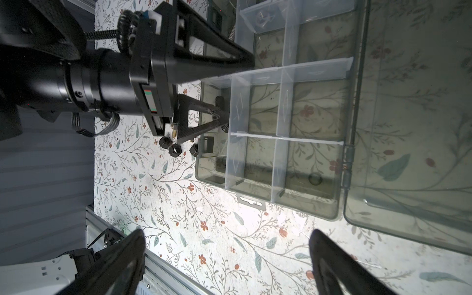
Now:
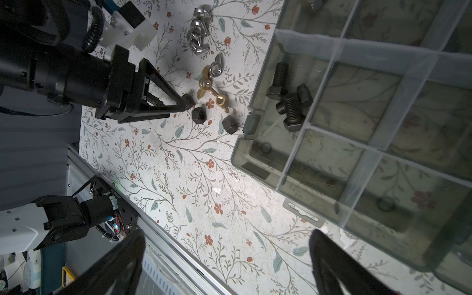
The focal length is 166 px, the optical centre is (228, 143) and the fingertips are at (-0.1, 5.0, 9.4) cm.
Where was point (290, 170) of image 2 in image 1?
[246, 173]
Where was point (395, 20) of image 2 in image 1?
[276, 51]
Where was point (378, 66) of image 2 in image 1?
[273, 82]
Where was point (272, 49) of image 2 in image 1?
[204, 89]
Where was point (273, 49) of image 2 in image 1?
[205, 89]
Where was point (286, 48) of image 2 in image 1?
[219, 86]
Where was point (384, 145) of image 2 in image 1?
[284, 132]
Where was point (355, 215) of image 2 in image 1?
[298, 195]
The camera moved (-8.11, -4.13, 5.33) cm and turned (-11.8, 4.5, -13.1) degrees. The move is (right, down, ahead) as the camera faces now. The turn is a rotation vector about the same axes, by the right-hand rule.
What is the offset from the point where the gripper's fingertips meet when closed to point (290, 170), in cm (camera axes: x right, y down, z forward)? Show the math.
In image 1: (246, 173)
Lens distortion: small
With the camera's turn undone = (246, 173) rotated by (11.8, -4.5, 13.1) degrees = (230, 140)
Disparity in x = 230 - 290 = -60 px
Pixels from centre = 230 - 228 = 2 px
Depth = (focal length * move right - pixels from centre * move ahead) / disparity = (166 * (-8.11) - 2 * 5.33) / (-60) = (-1346.26 - 10.66) / (-60) = -1356.92 / (-60) = 22.6 cm
Right of the camera ~ 8.6 cm
Down from the camera ~ 3.5 cm
From the fingertips = (right, down, depth) - fingertips = (8.6, 3.5, 22.6) - (-0.1, 5.0, 9.4) = (8.7, -1.5, 13.2) cm
Would the fingertips close on that exact spot? no
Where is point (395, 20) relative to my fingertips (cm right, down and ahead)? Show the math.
In image 1: (276, 51)
Lens distortion: small
With the camera's turn undone = (276, 51) rotated by (11.8, -4.5, 13.1) degrees = (294, 18)
Disparity in x = 294 - 395 = -101 px
Pixels from centre = 294 - 228 = 66 px
Depth = (focal length * move right - pixels from centre * move ahead) / disparity = (166 * (-8.11) - 66 * 5.33) / (-101) = (-1346.26 - 351.78) / (-101) = -1698.04 / (-101) = 16.8 cm
Right of the camera ~ 17.0 cm
Down from the camera ~ -11.7 cm
From the fingertips = (right, down, depth) - fingertips = (17.0, -11.7, 16.8) - (-0.1, 5.0, 9.4) = (17.1, -16.7, 7.4) cm
Would the fingertips close on that exact spot? no
